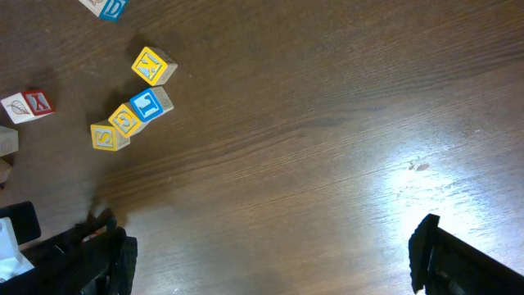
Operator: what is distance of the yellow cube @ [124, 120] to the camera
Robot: Looks like 30.6 centimetres.
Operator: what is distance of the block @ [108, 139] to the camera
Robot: Looks like 31.7 centimetres.
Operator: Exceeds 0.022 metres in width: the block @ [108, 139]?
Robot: yes
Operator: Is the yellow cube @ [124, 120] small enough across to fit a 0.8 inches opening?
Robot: no
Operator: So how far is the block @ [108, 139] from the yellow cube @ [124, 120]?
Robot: 3.5 centimetres
